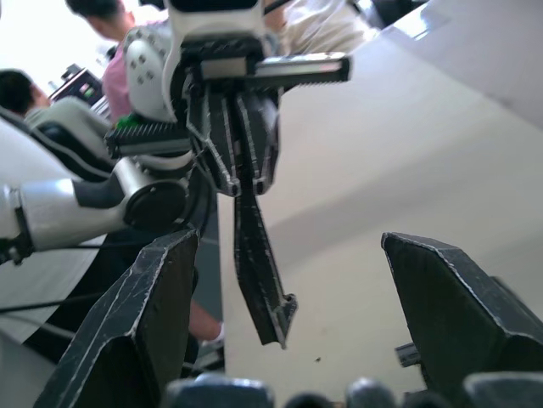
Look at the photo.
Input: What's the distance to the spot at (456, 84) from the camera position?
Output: About 44.0 centimetres.
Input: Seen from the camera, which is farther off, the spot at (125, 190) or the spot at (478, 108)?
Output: The spot at (478, 108).
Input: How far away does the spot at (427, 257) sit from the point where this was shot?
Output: About 7.9 centimetres.
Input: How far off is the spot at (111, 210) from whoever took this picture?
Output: About 31.5 centimetres.
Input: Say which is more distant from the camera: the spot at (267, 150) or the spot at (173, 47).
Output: The spot at (173, 47).
